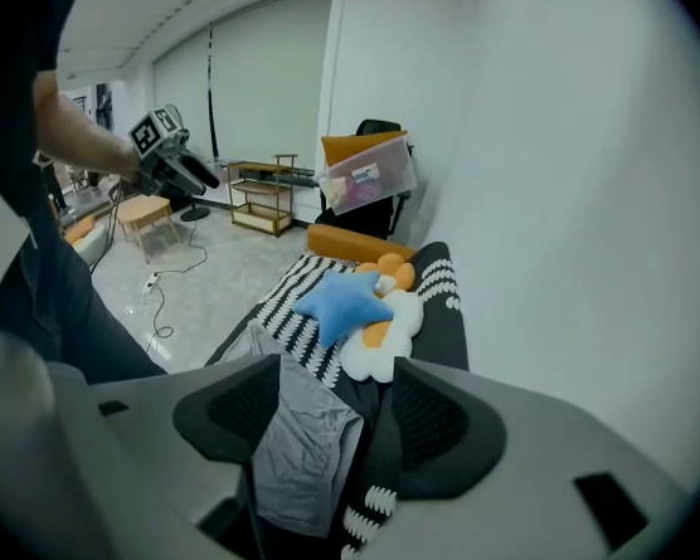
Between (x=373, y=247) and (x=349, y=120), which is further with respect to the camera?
(x=349, y=120)

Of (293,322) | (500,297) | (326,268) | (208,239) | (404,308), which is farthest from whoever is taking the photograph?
(208,239)

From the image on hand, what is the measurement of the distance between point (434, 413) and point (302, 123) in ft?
6.810

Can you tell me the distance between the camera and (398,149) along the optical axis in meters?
0.908

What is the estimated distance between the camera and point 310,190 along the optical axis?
5.741 ft

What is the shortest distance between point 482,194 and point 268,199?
204.2 cm

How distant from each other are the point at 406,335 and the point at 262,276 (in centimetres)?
125.0

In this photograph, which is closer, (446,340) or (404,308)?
(446,340)

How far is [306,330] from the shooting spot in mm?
613

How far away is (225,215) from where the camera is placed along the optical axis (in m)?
2.107

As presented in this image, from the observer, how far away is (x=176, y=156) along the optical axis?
9.47 inches

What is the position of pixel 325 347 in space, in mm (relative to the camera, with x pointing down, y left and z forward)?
(210, 74, 570)

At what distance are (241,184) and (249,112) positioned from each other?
812 mm

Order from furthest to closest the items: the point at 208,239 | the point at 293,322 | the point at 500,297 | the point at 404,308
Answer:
the point at 208,239
the point at 293,322
the point at 404,308
the point at 500,297

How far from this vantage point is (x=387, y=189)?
1.055m

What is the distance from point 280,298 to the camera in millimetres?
701

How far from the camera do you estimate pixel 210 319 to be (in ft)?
3.430

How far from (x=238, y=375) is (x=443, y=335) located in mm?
428

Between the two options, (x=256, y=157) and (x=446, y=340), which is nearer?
(x=446, y=340)

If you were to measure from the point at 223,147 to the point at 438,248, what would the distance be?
8.764ft

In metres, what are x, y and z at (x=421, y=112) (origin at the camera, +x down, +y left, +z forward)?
(-1.167, -0.519, 1.027)

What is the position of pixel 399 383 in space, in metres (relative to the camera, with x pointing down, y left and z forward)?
(0.049, -0.024, 0.084)

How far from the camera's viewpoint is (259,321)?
61.7 cm
